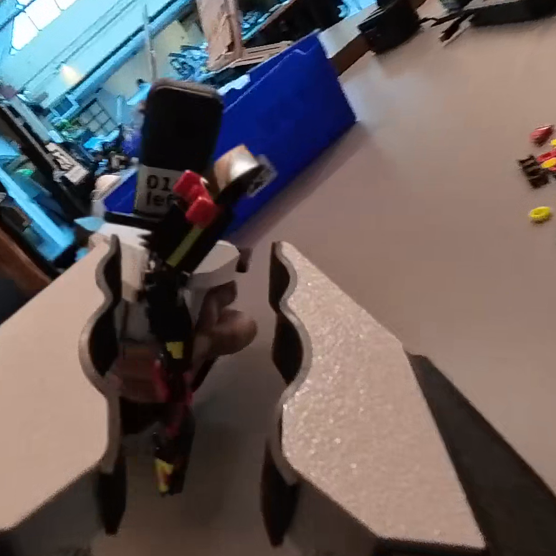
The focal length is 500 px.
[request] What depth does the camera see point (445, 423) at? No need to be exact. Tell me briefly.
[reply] The range from the camera to point (445, 423) is 0.08 m.
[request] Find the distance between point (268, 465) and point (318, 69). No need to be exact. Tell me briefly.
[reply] The distance from point (268, 465) to point (318, 69) is 0.44 m.
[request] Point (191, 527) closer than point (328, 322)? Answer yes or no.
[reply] No.
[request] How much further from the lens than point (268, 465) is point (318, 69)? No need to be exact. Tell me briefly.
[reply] Compared with point (268, 465), point (318, 69) is farther from the lens by 0.32 m.
